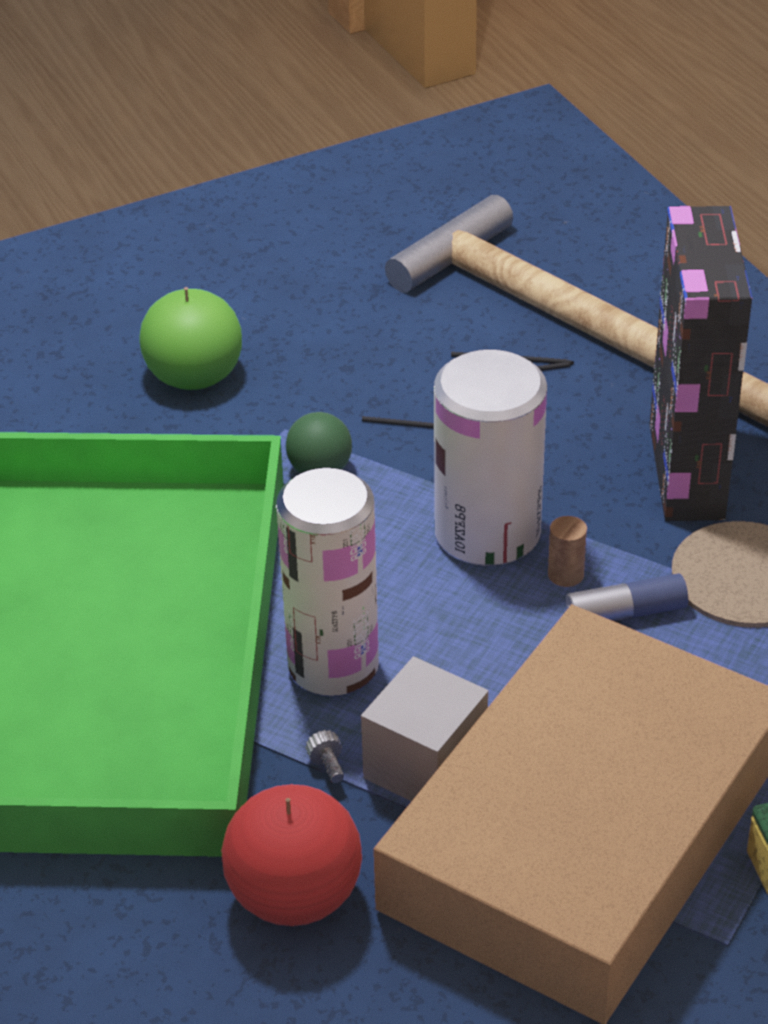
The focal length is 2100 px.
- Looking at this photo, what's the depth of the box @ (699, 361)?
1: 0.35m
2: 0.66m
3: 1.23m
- 3
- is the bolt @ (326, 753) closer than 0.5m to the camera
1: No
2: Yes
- 1
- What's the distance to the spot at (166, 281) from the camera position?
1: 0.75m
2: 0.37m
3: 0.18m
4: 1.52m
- 4
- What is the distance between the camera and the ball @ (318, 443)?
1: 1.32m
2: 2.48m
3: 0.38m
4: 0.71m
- 1
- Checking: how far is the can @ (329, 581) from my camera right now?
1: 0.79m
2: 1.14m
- 2
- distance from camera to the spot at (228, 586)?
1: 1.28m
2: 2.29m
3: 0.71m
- 1
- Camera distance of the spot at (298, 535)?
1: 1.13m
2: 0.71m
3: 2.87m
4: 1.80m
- 1
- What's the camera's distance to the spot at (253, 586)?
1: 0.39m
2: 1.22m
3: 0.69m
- 2
